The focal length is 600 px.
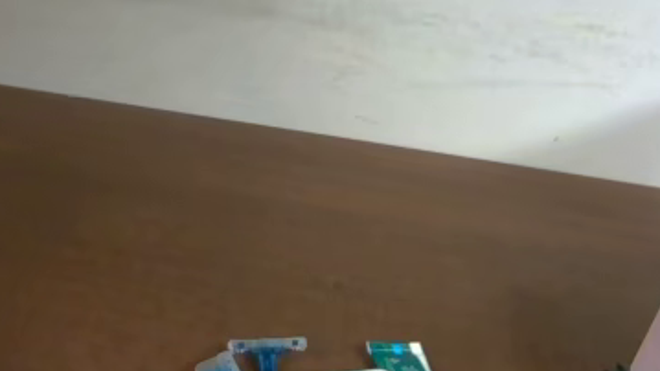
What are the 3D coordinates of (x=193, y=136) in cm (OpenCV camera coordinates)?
(-14.1, -5.0, 61.1)

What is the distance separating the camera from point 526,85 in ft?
1.945

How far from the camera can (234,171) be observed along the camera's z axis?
1.805ft

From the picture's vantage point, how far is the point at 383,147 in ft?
2.082

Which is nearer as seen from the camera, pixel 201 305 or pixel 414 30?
pixel 201 305

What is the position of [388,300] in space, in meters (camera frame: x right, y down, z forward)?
(0.039, 0.078, 0.409)

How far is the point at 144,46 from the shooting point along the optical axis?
0.634m

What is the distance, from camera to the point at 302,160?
588mm

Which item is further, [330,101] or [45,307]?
[330,101]

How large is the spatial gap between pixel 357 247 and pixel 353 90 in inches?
8.46

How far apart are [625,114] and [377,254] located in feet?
1.015

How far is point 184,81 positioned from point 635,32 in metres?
0.446

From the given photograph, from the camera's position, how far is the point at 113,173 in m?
0.526

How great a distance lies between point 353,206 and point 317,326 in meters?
0.159

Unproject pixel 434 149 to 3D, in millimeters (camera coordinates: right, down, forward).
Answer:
(109, -38, 636)

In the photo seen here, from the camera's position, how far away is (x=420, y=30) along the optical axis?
584mm

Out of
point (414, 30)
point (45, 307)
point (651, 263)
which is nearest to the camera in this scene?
point (45, 307)

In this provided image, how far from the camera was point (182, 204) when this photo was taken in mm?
491

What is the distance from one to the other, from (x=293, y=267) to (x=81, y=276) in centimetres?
14.6

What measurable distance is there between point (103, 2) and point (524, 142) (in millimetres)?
461

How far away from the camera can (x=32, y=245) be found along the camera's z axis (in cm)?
42.0

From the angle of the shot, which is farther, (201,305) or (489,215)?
(489,215)

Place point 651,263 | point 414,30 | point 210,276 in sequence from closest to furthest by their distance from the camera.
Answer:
point 210,276 → point 651,263 → point 414,30
